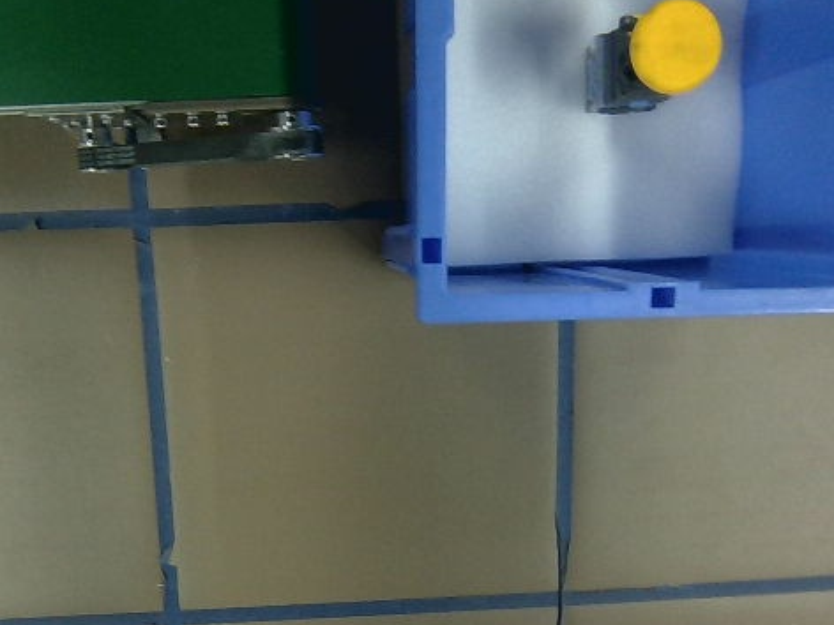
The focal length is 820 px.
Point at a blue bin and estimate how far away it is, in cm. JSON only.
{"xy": [810, 232], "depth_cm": 37.9}
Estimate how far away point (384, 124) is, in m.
0.452
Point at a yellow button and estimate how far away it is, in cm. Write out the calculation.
Position in the image: (675, 37)
Opposite edges: (631, 46), (721, 46)
Size in the image = 721 - 631 = 90 px
Actual size ≈ 3.8 cm
Distance = focal length · actual size / size in the image = 820 · 3.8 / 90 = 34.6 cm
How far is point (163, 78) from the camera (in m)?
0.374
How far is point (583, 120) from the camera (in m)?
0.425
